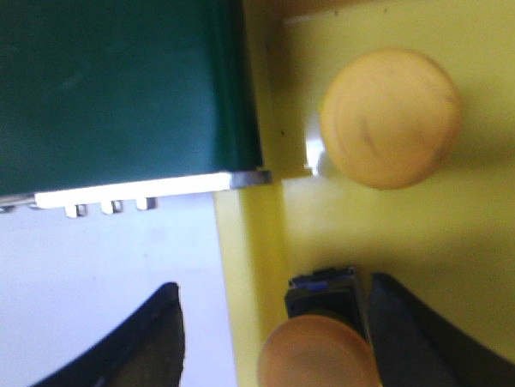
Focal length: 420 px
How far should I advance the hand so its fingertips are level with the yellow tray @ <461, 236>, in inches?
roughly 3.0 inches
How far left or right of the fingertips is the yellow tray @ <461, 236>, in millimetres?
right by 82 millimetres
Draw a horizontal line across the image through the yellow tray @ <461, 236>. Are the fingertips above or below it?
below
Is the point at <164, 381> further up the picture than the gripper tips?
no
